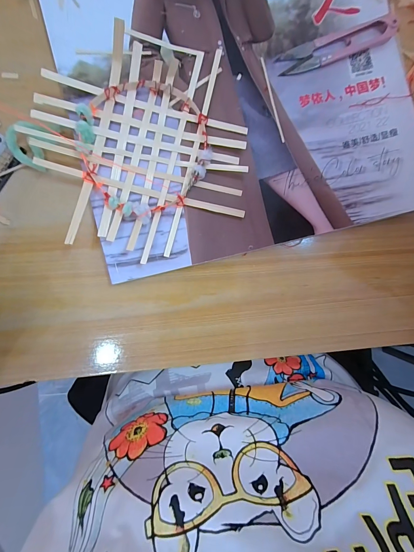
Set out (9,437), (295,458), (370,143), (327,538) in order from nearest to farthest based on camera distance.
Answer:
(327,538) < (295,458) < (370,143) < (9,437)

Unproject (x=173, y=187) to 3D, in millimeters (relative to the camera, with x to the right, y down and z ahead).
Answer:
(-28, -75, 231)

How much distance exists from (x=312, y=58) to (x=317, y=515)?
1.056 feet

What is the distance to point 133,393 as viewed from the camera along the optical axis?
0.878 ft

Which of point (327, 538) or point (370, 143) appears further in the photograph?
point (370, 143)

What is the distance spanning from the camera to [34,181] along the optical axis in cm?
22.9

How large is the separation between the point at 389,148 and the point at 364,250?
0.089 meters

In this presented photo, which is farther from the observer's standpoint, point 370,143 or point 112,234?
point 370,143

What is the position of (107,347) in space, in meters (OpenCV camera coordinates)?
(-0.086, 0.062, 0.239)

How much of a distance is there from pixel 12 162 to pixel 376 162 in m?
0.309

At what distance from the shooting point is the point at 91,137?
0.220 meters

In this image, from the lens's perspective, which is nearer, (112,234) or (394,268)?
(112,234)

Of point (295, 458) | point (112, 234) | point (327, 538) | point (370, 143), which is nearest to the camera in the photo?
point (327, 538)

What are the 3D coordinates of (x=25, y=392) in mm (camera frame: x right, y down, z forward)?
(-388, 250, 589)

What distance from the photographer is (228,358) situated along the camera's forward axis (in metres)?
0.245

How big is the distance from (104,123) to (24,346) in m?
0.197

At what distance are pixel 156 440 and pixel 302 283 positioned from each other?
6.70 inches

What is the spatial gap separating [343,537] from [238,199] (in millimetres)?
221

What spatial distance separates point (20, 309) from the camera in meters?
0.232

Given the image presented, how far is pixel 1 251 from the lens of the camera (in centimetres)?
22.8

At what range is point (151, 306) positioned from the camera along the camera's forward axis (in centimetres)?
23.9

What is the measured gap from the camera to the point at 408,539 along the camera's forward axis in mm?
138

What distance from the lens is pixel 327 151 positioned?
0.239 meters
